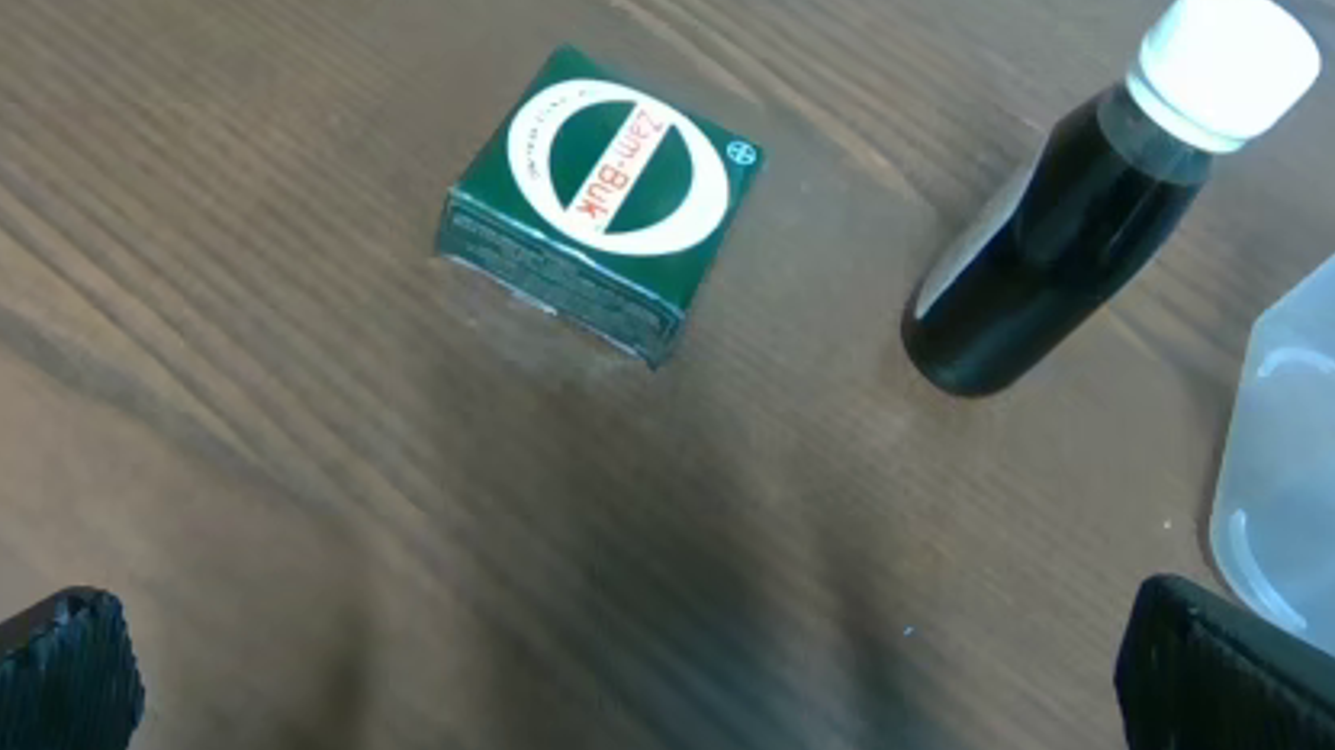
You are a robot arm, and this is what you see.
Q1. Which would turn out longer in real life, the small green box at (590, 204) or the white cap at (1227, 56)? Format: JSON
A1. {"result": "small green box"}

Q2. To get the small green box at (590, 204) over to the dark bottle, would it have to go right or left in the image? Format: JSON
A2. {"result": "right"}

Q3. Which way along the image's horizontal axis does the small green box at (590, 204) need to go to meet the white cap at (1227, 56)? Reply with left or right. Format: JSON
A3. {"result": "right"}

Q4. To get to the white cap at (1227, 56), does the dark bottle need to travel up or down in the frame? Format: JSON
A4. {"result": "up"}

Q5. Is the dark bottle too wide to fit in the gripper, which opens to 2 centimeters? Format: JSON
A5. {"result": true}

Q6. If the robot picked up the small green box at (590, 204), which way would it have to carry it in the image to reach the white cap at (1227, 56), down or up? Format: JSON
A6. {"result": "up"}

